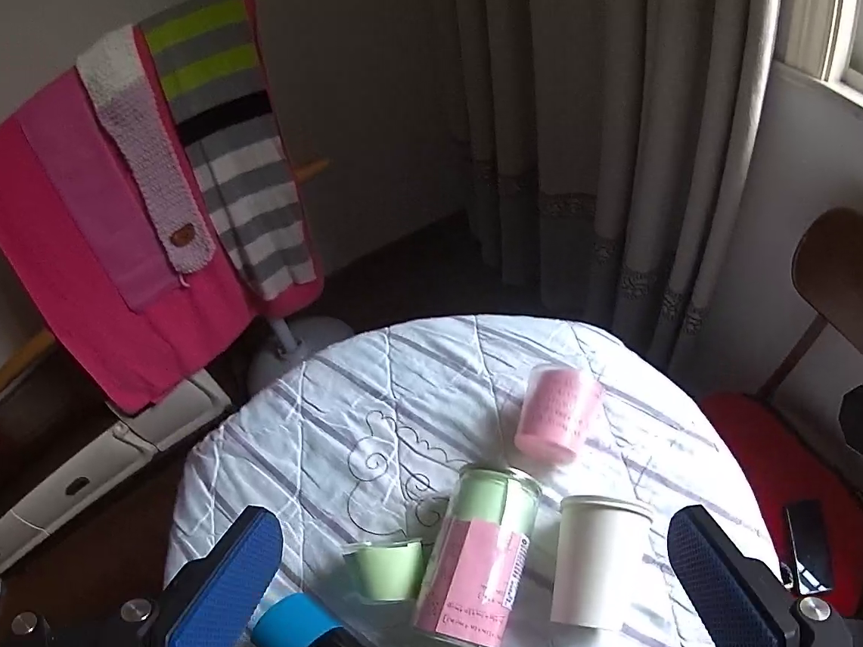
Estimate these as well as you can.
### Locate a white paper cup with one point. Format: JSON
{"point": [600, 574]}

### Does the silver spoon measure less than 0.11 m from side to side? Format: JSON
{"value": null}

### Point to a dark phone. Format: JSON
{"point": [805, 548]}

